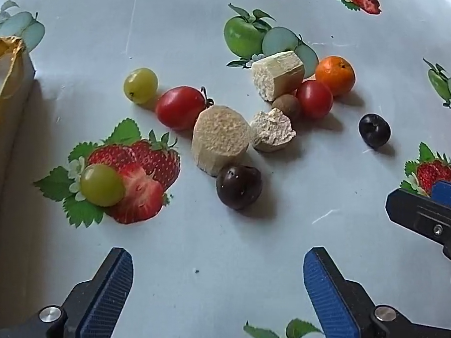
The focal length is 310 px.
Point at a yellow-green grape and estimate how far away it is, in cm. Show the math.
Pixel: (142, 82)
Edges: (128, 98), (154, 73)
Size in the image = √((154 − 128)² + (98 − 73)²) = 36 px
Actual size ≈ 2.5 cm
Depth = focal length × actual size / size in the image = 310 × 2.5 / 36 = 21.5 cm
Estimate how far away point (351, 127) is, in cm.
23.7
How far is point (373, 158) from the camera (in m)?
0.224
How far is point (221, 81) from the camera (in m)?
0.236
